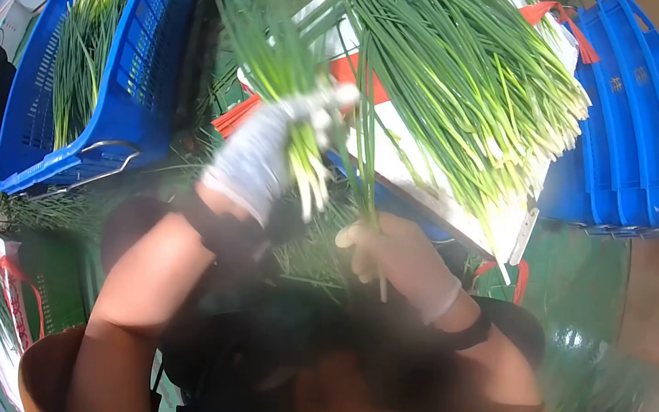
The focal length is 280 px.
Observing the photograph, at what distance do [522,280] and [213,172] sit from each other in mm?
887

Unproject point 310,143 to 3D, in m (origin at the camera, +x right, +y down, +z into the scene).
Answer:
(-0.017, -0.054, 0.242)

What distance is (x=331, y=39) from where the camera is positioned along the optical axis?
368 millimetres

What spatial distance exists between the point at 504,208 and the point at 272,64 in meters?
0.35

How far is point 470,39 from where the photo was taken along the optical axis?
31.2 cm

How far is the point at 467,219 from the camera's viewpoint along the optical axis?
1.079 ft

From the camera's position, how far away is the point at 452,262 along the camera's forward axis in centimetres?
67.5

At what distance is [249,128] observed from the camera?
21.2 centimetres

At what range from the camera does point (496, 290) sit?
69.9 centimetres

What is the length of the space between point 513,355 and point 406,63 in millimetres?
389

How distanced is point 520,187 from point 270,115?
1.125 ft

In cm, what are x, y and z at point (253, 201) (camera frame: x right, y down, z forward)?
(-6.0, -0.4, 21.7)

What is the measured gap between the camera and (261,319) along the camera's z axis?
0.33 metres

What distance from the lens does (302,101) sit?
0.23 metres

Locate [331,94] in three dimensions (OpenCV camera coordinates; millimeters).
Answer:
(0, -98, 236)

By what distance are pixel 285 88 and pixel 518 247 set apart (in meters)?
0.34

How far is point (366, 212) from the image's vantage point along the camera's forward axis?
275mm
